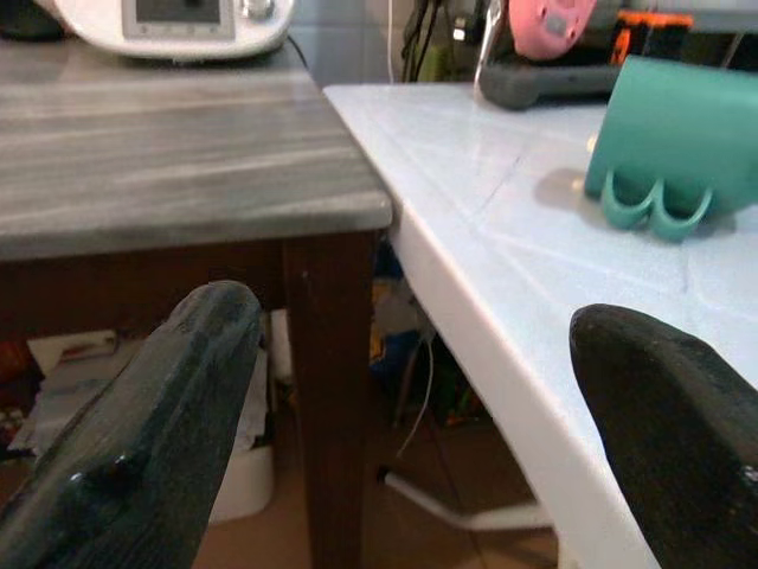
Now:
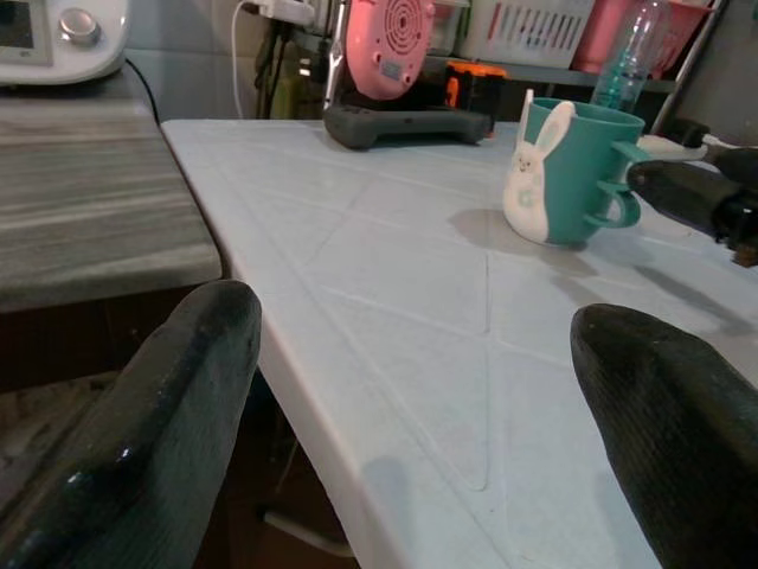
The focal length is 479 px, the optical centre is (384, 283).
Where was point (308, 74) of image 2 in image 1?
[462, 36]
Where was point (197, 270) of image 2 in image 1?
[370, 215]
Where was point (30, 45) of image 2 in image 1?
[217, 21]
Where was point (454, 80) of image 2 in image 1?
[625, 34]
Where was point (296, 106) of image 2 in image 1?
[441, 75]
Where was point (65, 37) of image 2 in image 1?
[245, 12]
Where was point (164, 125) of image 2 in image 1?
[325, 90]
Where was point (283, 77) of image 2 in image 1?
[431, 45]
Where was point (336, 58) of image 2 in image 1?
[494, 17]
